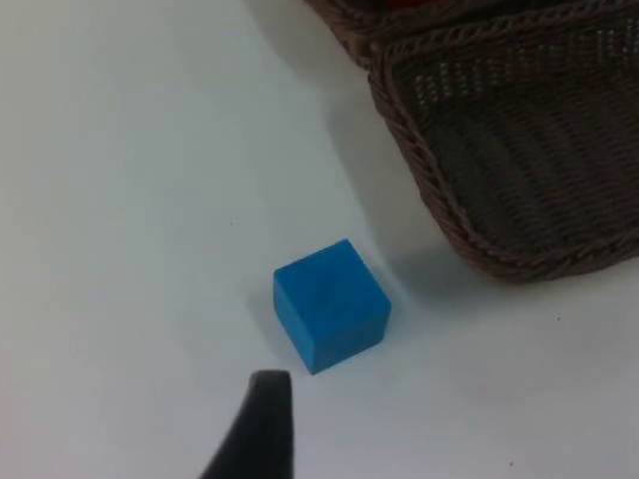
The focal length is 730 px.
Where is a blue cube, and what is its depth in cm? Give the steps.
Position in the image: (331, 304)
Edge pixels: (307, 255), (354, 353)
Apparent span = sqrt((354 - 307)**2 + (353 - 255)**2) = 109 px
Physical span ~ 6.4 cm
Distance = focal length * physical span / apparent span = 730 * 6.4 / 109 = 42.9 cm
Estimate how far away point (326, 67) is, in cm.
57.3
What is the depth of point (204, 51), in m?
0.585
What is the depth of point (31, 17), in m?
0.613
